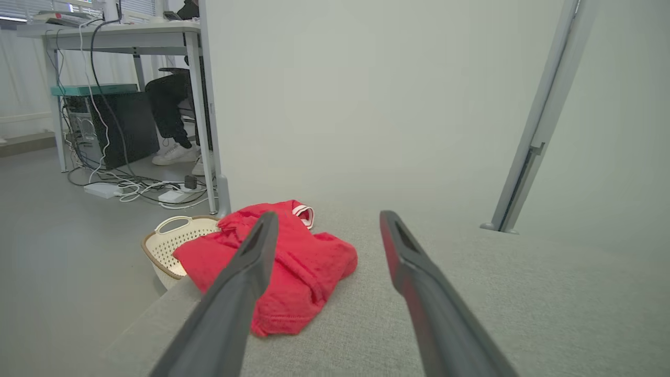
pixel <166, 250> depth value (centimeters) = 84.3
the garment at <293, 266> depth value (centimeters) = 27.0
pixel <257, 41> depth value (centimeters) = 78.7
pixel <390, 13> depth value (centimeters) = 66.5
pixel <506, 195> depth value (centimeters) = 75.4
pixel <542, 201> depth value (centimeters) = 71.7
